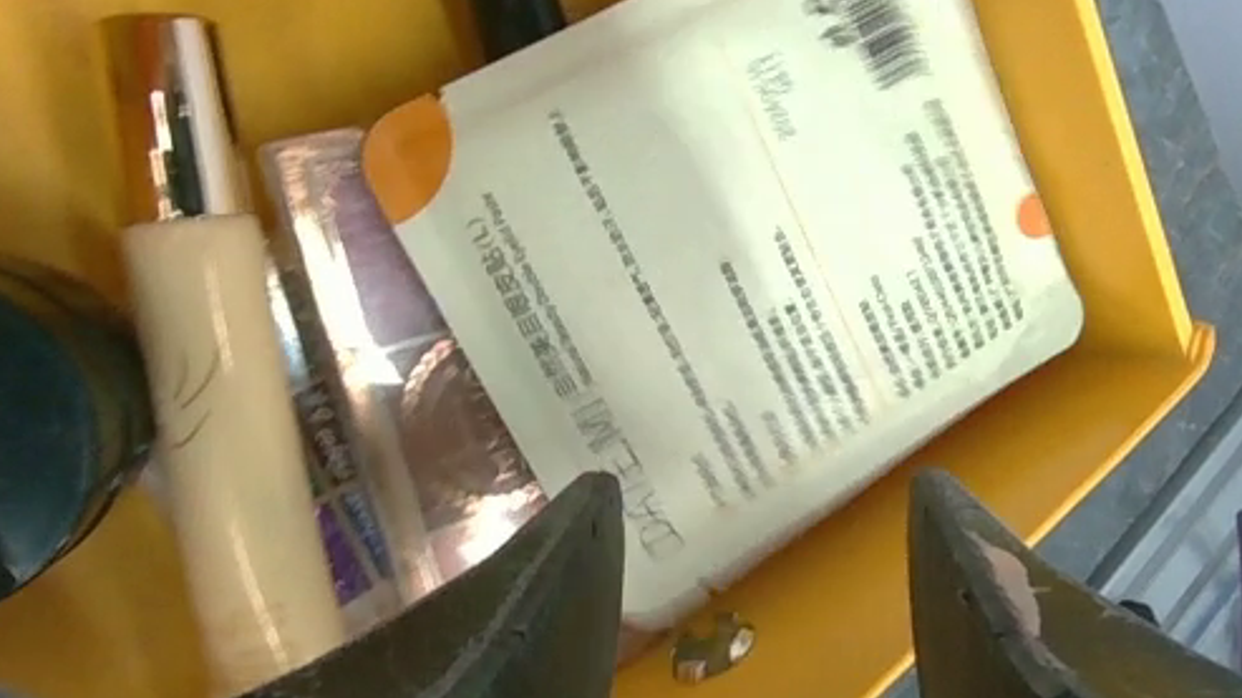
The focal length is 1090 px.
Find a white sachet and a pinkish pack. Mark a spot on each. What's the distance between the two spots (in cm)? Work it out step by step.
White sachet: at (749, 230), depth ~ 19.6 cm
Pinkish pack: at (411, 384), depth ~ 17.9 cm
Offset in the image plane ~ 6.1 cm
Depth offset = 19.6 - 17.9 = 1.7 cm
Total distance = sqrt(offset in the image plane**2 + depth offset**2) = sqrt(6.1**2 + 1.7**2) = 6.3 cm
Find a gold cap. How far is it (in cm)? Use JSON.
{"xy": [172, 122], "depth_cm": 15.1}
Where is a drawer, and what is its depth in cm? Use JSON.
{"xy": [872, 623], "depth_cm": 18.5}
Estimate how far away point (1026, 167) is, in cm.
22.0
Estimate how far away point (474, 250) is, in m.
0.176
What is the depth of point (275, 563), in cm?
16.1
